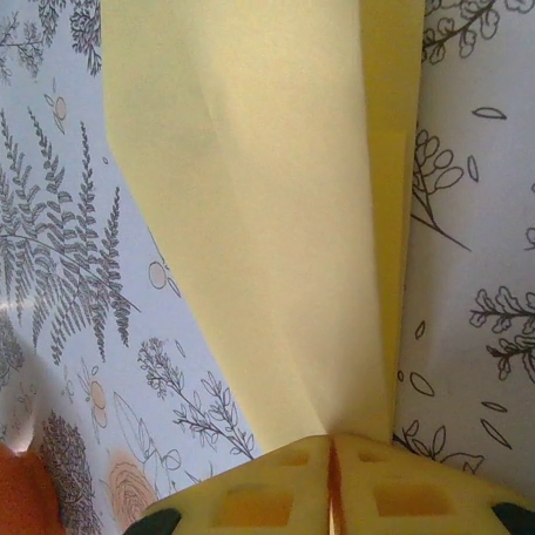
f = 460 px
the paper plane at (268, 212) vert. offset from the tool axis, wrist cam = Up 4.6 centimetres
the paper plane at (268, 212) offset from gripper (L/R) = Left 1.3 centimetres
